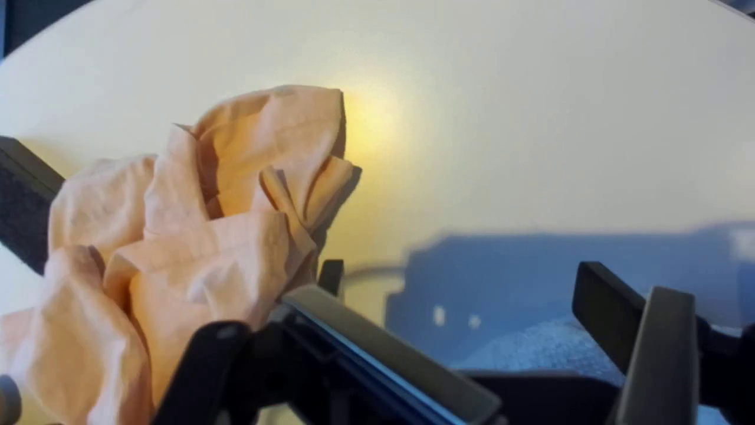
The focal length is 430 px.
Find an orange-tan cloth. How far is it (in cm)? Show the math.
Pixel: (184, 225)
Endpoints: (17, 377), (341, 103)
Span in pixels = sqrt((341 - 17)**2 + (377 - 103)**2) = 424 px
Physical span ~ 26.8 cm
Distance = focal length * physical span / span in pixels = 430 * 26.8 / 424 = 27.2 cm
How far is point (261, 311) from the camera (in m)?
0.247
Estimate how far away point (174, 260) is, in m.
0.261
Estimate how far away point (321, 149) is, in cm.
27.8
